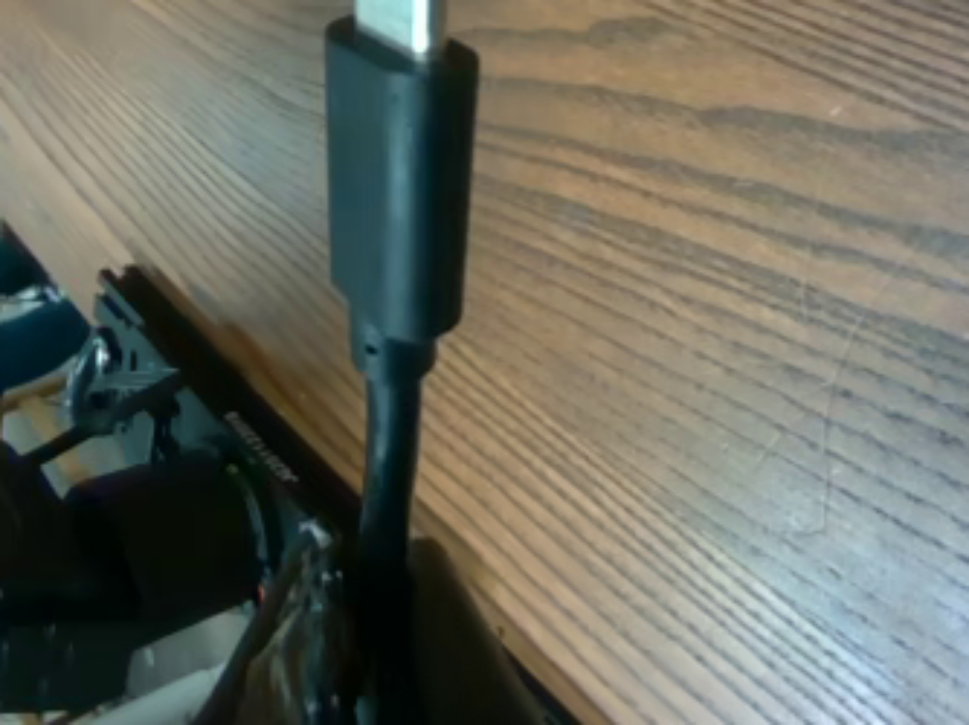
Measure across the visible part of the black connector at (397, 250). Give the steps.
Physical size ~ 1.2 cm
Endpoints: (332, 250), (465, 250)
Size in the image = 465 - 332 = 133 px
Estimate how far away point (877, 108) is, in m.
0.207
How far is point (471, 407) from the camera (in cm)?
30.9
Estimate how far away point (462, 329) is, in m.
0.309
